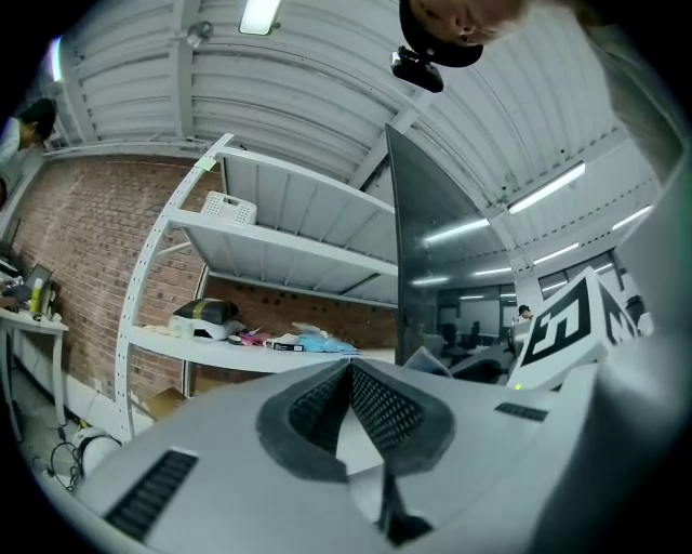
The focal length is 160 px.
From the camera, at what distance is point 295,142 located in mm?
1377

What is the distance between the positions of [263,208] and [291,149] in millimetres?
1049

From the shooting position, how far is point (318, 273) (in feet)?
2.948

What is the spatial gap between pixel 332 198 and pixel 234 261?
65.3 centimetres

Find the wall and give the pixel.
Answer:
(76, 248)

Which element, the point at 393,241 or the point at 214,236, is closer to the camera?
the point at 214,236

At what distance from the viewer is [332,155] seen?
5.022 feet

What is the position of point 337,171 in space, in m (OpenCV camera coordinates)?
(-0.103, -1.285, 1.729)

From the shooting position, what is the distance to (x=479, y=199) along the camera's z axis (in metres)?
1.816

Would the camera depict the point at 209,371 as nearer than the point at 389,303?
Yes

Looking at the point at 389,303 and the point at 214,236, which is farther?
the point at 389,303

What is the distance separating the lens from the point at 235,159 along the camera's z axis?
2.044 ft

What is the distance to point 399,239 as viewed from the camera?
258 millimetres

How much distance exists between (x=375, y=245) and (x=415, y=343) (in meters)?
1.206

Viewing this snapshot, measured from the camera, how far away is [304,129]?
4.105 ft

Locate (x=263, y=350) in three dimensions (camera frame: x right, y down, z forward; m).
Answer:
(-0.312, 0.264, 0.547)

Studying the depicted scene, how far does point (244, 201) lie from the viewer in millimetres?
674

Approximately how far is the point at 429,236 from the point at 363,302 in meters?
1.120
